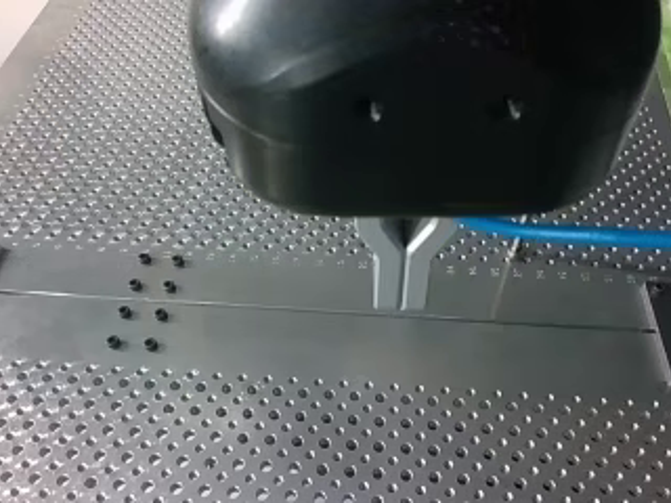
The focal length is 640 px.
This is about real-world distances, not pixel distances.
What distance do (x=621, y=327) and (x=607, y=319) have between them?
1.3 centimetres

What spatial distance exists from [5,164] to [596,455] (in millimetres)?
619

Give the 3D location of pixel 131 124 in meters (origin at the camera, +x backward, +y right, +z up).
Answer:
(-0.713, -0.224, 0.139)

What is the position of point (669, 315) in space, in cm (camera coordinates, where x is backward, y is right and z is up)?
(-53.3, 28.3, -5.4)

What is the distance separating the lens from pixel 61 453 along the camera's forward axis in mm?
460

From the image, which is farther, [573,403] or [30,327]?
[30,327]

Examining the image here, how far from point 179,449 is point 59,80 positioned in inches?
20.01

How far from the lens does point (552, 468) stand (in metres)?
0.45

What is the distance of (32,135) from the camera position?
70.2 centimetres

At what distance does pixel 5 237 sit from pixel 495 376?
45.8cm

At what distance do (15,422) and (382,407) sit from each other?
27.4cm

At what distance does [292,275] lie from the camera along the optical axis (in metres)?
0.57

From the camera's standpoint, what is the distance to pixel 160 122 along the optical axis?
71.7 cm

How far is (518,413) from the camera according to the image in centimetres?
47.8

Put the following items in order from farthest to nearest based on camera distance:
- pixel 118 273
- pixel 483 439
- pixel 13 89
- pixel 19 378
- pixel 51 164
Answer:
1. pixel 13 89
2. pixel 51 164
3. pixel 118 273
4. pixel 19 378
5. pixel 483 439

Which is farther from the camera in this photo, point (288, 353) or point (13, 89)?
point (13, 89)

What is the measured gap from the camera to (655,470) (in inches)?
17.62

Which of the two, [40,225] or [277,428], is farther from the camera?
[40,225]

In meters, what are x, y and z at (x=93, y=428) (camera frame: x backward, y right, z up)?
(-0.473, -0.179, -0.131)

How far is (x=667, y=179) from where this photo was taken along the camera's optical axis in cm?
65.2

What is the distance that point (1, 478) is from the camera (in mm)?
449

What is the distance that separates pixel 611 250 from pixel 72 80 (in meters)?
0.63

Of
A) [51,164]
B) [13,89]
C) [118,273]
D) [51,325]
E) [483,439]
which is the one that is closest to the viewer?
[483,439]
